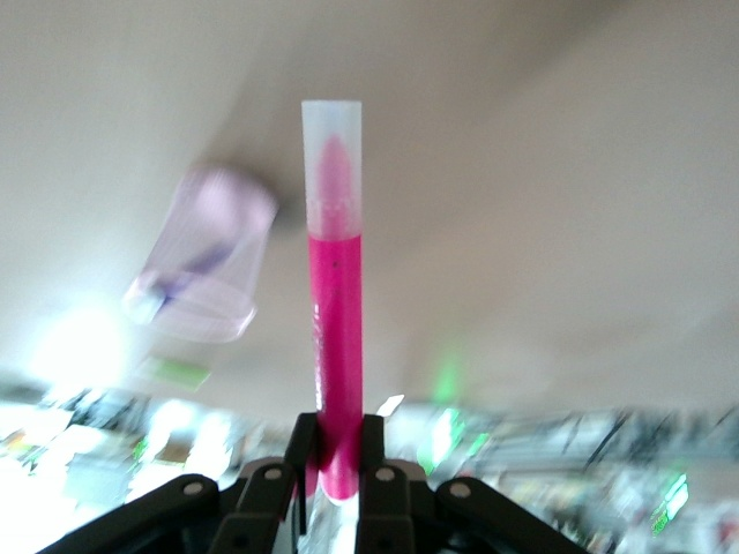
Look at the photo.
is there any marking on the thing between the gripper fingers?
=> yeah, there's some faint pale lettering running along its side.
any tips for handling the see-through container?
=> grip it gently so it doesn't get squashed or cracked.
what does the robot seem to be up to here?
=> it looks like it's picking up or moving a pen, maybe to put it in the clear cup.
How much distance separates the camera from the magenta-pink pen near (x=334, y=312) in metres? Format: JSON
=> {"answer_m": 0.129}
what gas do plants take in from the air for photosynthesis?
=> carbon dioxide
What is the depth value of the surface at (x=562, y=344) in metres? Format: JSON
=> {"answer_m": 0.545}
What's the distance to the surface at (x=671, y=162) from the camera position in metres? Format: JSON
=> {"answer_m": 0.278}
